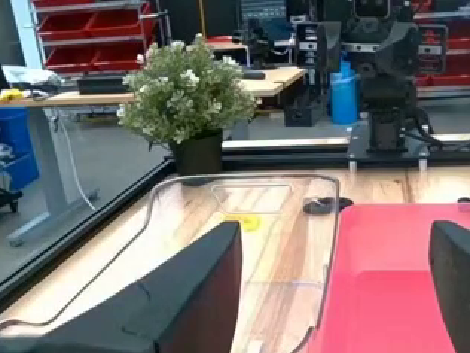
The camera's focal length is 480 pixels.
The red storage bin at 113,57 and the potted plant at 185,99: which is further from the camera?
The red storage bin
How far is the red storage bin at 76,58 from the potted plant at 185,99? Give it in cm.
~456.2 cm
